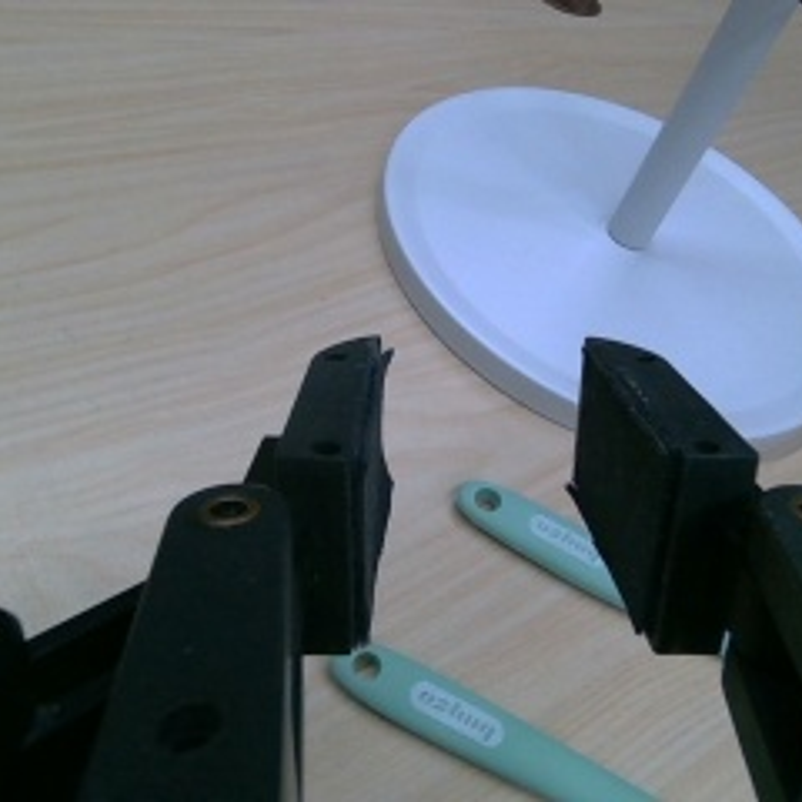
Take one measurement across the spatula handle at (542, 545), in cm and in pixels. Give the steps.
Real size ≈ 1.6 cm
Edge pixels: (532, 563), (560, 517)
Size in the image = √((560 − 532)² + (563 − 517)²) = 54 px
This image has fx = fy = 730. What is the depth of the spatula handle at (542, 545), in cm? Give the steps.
Depth = focal length × real size / size in the image = 730 × 1.6 / 54 = 21.6 cm
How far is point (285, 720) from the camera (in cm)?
5.1
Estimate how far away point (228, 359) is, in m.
0.229
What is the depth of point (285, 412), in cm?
22.2
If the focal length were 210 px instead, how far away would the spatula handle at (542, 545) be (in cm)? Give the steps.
Depth = focal length × real size / size in the image = 210 × 1.6 / 54 = 6.2 cm
